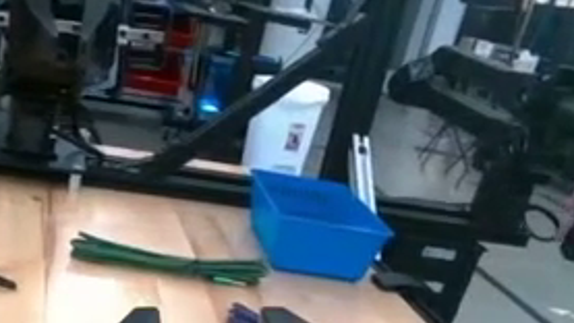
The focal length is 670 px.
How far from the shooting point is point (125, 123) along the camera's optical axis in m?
4.36

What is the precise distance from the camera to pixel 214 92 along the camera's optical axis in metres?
4.26

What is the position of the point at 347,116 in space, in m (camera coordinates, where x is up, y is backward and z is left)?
(0.050, -0.810, -0.065)

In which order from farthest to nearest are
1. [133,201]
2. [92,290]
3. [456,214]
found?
[456,214] → [133,201] → [92,290]

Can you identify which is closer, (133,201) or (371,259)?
(371,259)

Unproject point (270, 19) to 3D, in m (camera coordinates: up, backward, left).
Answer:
(0.786, -3.891, 0.111)

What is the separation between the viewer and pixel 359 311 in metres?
0.60

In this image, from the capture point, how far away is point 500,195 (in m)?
0.91

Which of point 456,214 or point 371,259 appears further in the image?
point 456,214

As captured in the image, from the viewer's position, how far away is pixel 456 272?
905mm

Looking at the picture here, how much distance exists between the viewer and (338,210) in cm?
75.0

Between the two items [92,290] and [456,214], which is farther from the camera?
[456,214]

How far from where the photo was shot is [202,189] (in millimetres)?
783

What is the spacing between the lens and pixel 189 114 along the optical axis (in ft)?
14.36

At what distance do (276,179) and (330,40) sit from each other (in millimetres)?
165

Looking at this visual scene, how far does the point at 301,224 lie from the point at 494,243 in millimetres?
396

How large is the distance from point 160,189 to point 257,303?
25.5 centimetres

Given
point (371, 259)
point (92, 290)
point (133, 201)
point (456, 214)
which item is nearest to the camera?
point (92, 290)

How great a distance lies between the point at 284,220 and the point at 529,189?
0.42m

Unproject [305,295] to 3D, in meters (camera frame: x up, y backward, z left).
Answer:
(-0.120, -0.607, -0.015)

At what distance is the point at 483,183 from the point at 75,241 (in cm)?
56.3

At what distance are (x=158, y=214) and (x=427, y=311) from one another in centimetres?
28.3

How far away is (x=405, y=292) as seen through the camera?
0.67 m
